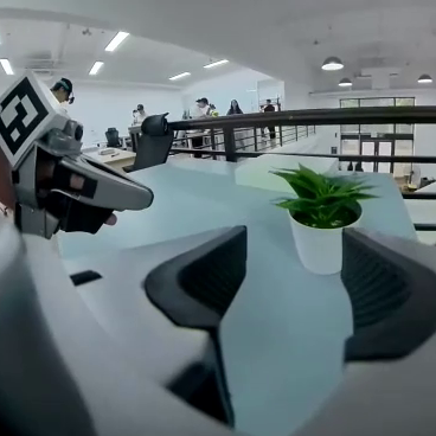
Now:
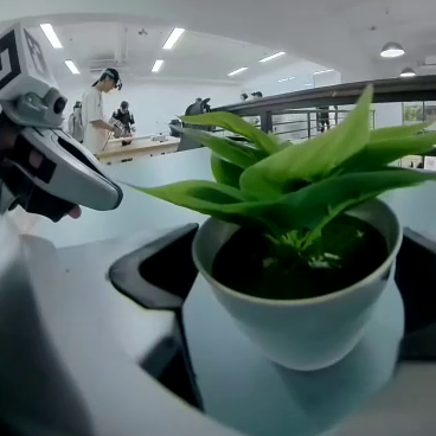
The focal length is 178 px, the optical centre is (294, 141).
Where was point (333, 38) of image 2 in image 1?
[278, 49]
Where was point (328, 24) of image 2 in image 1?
[275, 36]
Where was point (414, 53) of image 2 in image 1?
[351, 66]
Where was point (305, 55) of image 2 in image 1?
[251, 65]
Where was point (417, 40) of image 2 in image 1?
[355, 54]
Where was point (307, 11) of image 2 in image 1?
[256, 22]
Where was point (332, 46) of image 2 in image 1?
[277, 57]
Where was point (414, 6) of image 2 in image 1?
[354, 24]
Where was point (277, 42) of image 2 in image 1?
[226, 52]
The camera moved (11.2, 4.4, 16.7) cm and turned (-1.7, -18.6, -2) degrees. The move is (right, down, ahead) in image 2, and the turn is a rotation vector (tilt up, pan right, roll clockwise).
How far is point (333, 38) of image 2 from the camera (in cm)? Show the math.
Match in image 1: (278, 49)
Lens distortion: too large to triangulate
Depth by eye: about 414.9 cm
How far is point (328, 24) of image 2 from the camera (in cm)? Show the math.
Match in image 1: (275, 36)
Lens distortion: too large to triangulate
Depth by eye: about 387.2 cm
